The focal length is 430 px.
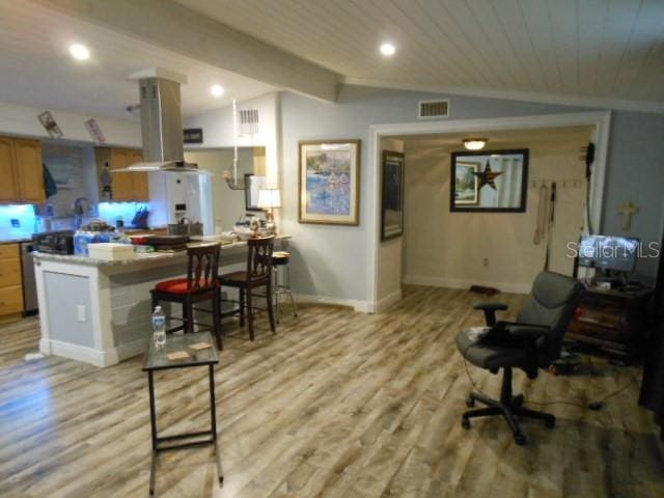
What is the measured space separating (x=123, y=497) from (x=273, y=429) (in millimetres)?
882

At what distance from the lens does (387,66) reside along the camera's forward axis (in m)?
4.01

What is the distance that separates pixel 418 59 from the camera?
348cm

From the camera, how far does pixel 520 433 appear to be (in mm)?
2541

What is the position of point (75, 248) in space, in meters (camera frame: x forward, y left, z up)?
(3.77, 2.25, 0.00)

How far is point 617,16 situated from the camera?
75.5 inches

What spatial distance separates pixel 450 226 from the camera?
650 cm

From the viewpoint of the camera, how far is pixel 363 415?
2.86 meters

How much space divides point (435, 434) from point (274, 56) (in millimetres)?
3576

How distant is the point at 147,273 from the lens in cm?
396

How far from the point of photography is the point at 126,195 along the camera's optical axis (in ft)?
21.1

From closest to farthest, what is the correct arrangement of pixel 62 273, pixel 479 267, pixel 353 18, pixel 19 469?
pixel 19 469 → pixel 353 18 → pixel 62 273 → pixel 479 267

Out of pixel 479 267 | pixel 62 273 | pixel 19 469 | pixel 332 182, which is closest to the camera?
pixel 19 469

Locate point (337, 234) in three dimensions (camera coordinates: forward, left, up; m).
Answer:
(5.31, -0.07, 0.17)

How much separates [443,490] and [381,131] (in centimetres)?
376

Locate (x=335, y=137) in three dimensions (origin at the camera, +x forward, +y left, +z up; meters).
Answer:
(5.17, -0.04, 1.34)

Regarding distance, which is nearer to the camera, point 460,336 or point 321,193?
point 460,336

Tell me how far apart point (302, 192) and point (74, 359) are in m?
3.00

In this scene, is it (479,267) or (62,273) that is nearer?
(62,273)

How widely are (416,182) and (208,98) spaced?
3228 millimetres

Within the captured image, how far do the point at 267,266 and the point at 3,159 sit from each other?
338cm

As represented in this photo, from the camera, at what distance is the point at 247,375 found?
3.45m
